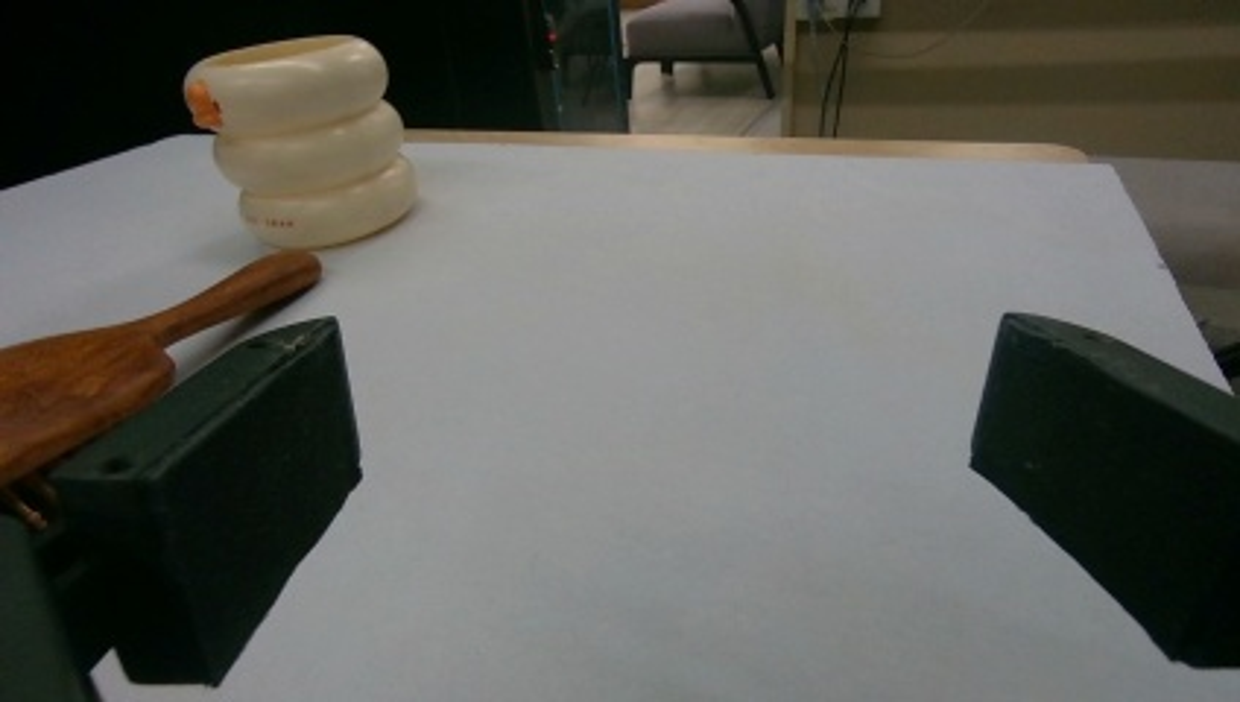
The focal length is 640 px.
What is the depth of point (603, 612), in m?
0.156
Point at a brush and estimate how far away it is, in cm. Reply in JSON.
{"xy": [124, 364], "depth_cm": 21.3}
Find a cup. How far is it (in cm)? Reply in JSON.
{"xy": [302, 138], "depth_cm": 33.1}
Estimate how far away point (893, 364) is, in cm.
22.2
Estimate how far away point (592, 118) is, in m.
1.950
